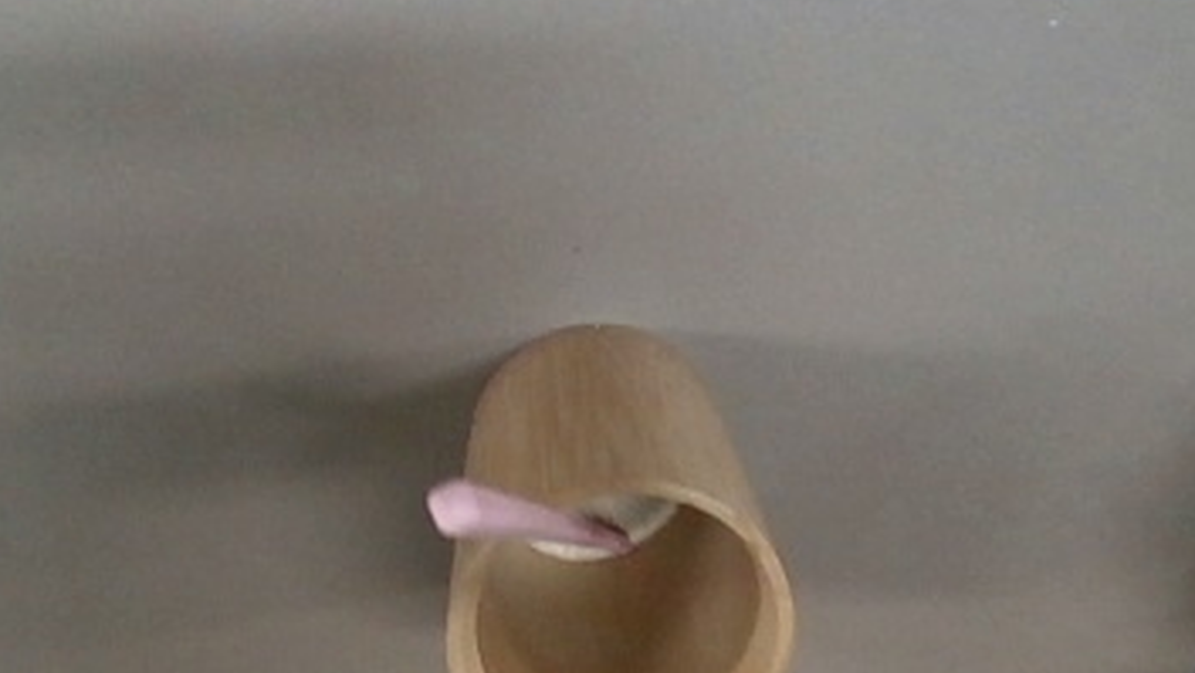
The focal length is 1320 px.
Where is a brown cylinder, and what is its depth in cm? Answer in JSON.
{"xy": [624, 600], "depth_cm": 38.7}
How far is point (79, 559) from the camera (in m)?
0.426
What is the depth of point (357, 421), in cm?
41.2
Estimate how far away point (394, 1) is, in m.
0.369
